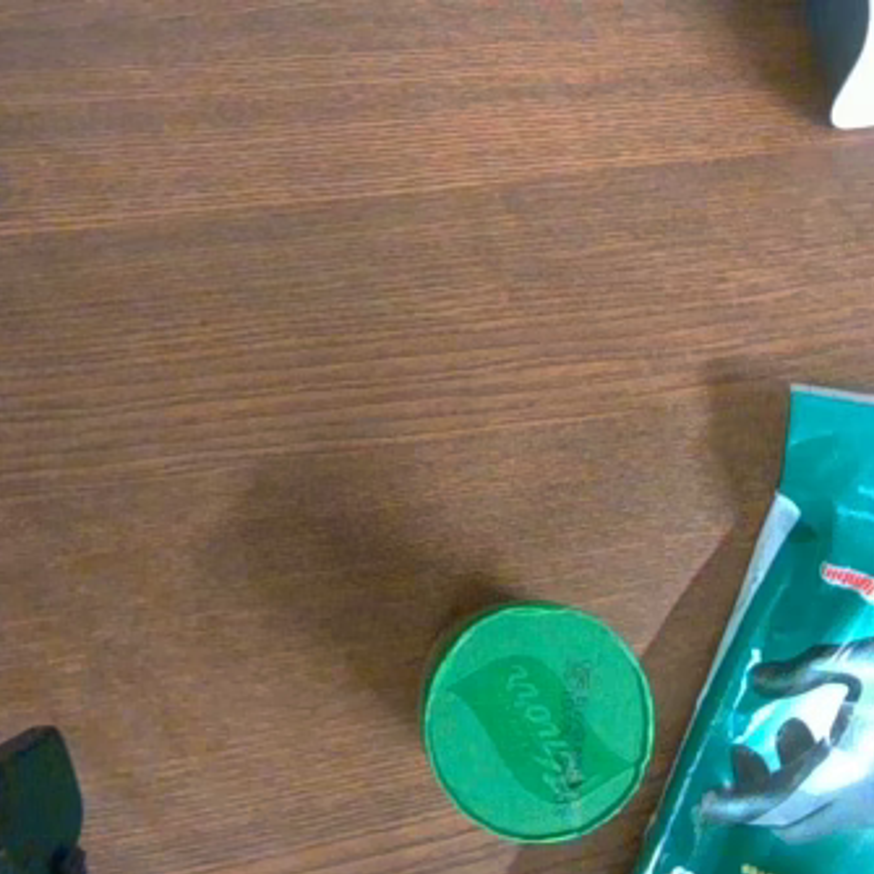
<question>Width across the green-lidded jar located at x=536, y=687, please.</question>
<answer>about 6.6 centimetres</answer>
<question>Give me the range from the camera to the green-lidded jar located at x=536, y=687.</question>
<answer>about 24.4 centimetres</answer>
